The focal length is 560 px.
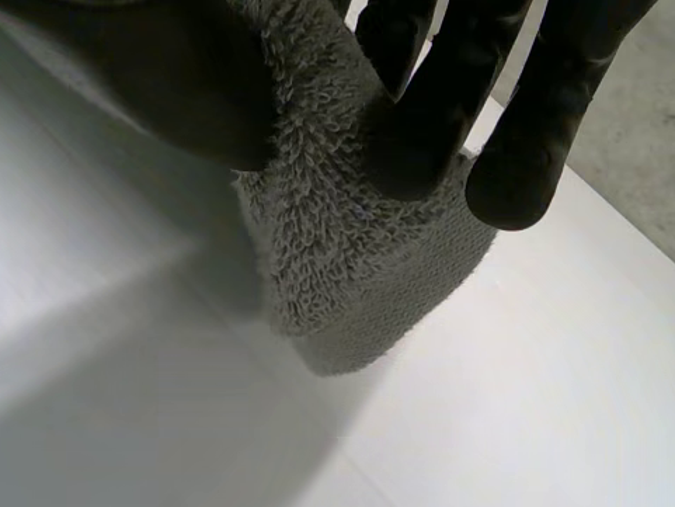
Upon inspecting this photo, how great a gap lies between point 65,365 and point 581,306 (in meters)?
0.330

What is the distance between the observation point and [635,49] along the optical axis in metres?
0.571

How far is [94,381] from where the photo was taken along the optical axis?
0.502ft

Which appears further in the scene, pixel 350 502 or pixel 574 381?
pixel 574 381

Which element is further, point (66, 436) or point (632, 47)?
point (632, 47)

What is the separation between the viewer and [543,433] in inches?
10.22

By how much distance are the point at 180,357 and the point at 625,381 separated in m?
0.288

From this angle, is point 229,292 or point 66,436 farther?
point 229,292

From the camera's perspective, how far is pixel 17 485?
5.12 inches

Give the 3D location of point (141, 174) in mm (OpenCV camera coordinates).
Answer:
(-74, -30, 207)

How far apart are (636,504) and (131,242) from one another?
26.0 cm

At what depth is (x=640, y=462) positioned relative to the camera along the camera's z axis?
29.4cm

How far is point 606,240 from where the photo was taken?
0.518 meters

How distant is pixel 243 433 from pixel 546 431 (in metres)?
0.159

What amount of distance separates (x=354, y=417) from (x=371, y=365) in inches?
1.05

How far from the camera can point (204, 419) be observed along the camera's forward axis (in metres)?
0.165

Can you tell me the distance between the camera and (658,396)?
36.0 cm

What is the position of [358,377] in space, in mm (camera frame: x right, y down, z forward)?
(8, 47, 213)

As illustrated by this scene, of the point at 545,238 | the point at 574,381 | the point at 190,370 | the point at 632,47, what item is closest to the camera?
the point at 190,370

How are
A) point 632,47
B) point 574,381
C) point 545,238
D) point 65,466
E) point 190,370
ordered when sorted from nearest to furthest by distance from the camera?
1. point 65,466
2. point 190,370
3. point 574,381
4. point 545,238
5. point 632,47

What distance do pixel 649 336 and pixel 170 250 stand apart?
0.375 metres

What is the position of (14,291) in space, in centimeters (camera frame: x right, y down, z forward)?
(-9.1, 1.1, 15.4)

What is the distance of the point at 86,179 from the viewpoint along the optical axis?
19.1 centimetres
